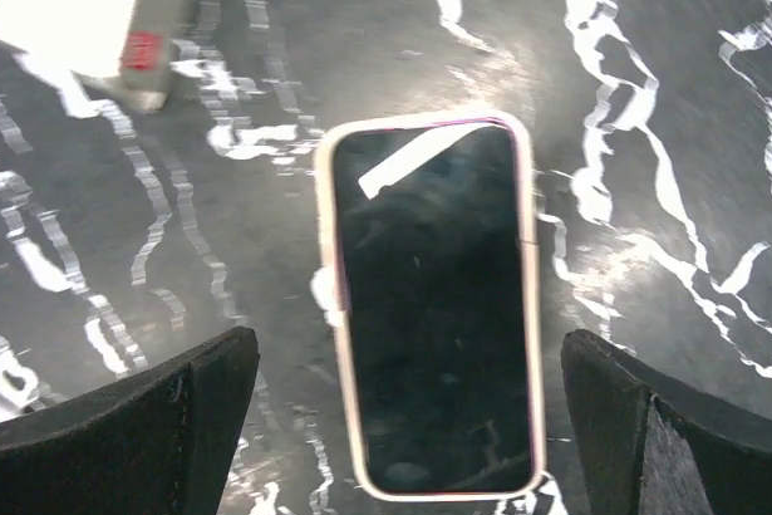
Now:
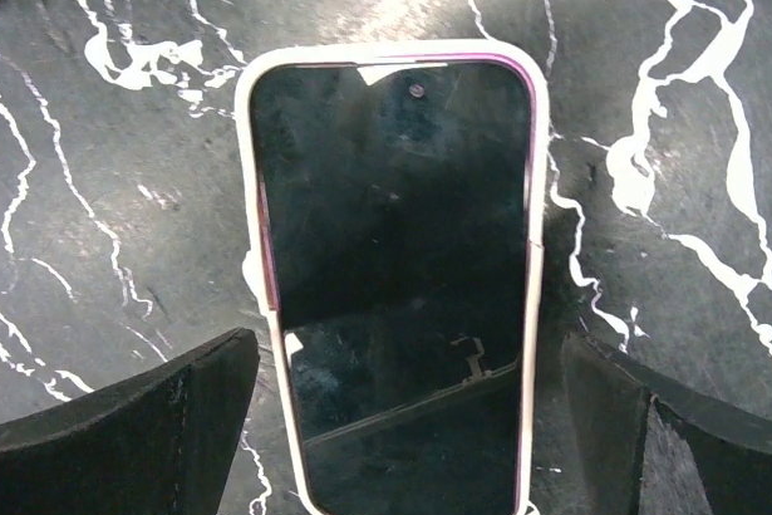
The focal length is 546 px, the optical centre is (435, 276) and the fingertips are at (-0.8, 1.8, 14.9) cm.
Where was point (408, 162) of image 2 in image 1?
[436, 193]
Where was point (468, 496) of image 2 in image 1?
[494, 462]
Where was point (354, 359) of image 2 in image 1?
[401, 346]
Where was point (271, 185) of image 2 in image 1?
[344, 215]
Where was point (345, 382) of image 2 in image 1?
[394, 366]
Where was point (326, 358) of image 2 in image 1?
[380, 347]
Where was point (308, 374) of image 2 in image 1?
[366, 362]
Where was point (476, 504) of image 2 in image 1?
[501, 469]
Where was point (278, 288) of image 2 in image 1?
[349, 292]
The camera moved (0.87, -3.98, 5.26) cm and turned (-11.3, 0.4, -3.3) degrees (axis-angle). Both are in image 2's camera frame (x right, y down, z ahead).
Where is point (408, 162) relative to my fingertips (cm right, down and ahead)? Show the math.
Same point in image 1: (436, 193)
Lens distortion: small
Corrected for the turn = (436, 193) rotated by (11.3, -0.4, 3.3) degrees = (440, 78)
Parallax in y = 78 - 162 = -84 px
Pixels from centre = 78 - 276 = -198 px
Depth = (focal length * move down - pixels from centre * move ahead) / parallax = (546 * (-3.98) - (-198) * 5.26) / (-84) = (-2173.08 - (-1041.48)) / (-84) = -1131.6 / (-84) = 13.5 cm
Right of the camera = (x - centre x) * depth / focal length = (408 - 435) * 13.5 / 546 = -0.7 cm
Down from the camera = (y - centre y) * depth / focal length = (162 - 276) * 13.5 / 546 = -2.8 cm
From the fingertips = (right, down, depth) - fingertips = (-0.7, -2.8, 13.5) - (-0.8, 1.8, 14.9) = (0.1, -4.6, -1.4) cm
Would the fingertips close on that exact spot? no
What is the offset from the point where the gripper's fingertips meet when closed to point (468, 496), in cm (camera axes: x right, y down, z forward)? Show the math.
Same point in image 1: (494, 462)
Lens distortion: small
Corrected for the turn = (494, 462) rotated by (11.3, -0.4, 3.3) degrees = (480, 351)
Parallax in y = 351 - 496 = -145 px
Pixels from centre = 351 - 276 = 75 px
Depth = (focal length * move down - pixels from centre * move ahead) / parallax = (546 * (-3.98) - 75 * 5.26) / (-145) = (-2173.08 - 394.5) / (-145) = -2567.58 / (-145) = 17.7 cm
Right of the camera = (x - centre x) * depth / focal length = (468 - 435) * 17.7 / 546 = 1.1 cm
Down from the camera = (y - centre y) * depth / focal length = (496 - 276) * 17.7 / 546 = 7.1 cm
From the fingertips = (right, down, depth) - fingertips = (1.1, 7.1, 17.7) - (-0.8, 1.8, 14.9) = (1.9, 5.3, 2.8) cm
Would the fingertips close on that exact spot? no
